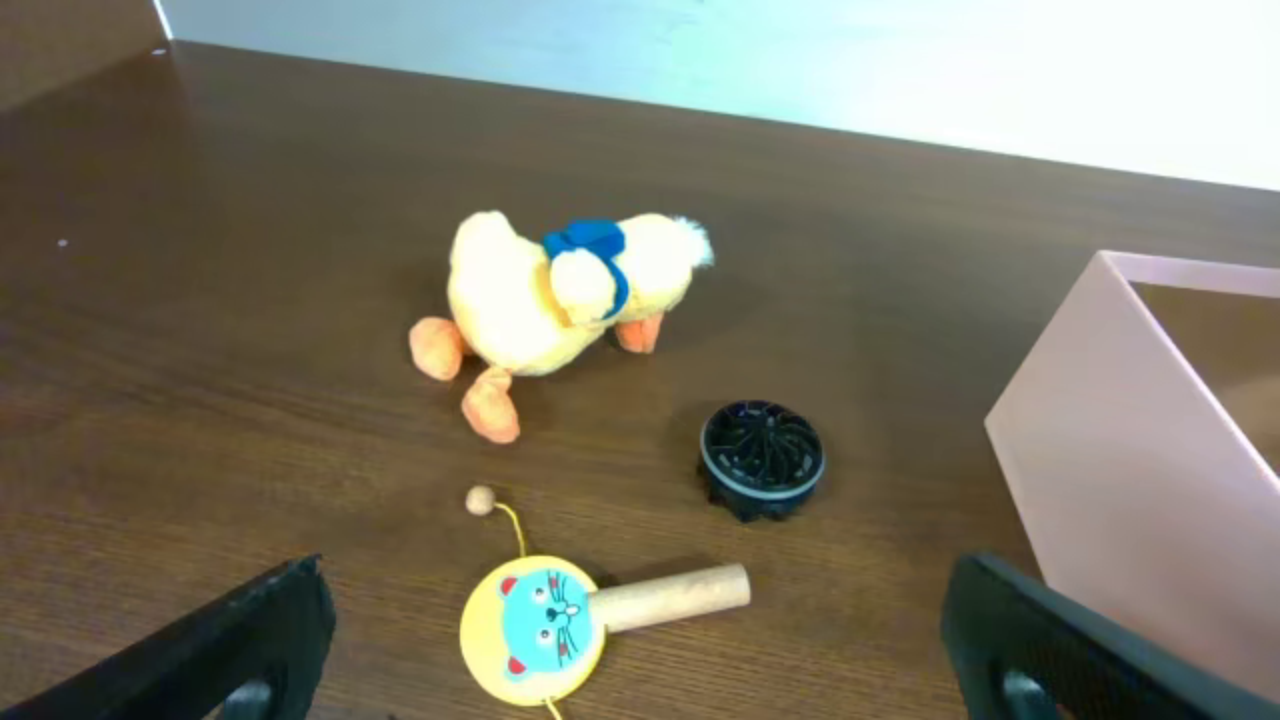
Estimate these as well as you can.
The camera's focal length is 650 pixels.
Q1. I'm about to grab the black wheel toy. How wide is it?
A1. about 0.051 meters

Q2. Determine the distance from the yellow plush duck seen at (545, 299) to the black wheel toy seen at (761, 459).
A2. about 0.113 meters

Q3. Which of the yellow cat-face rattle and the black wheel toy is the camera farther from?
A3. the black wheel toy

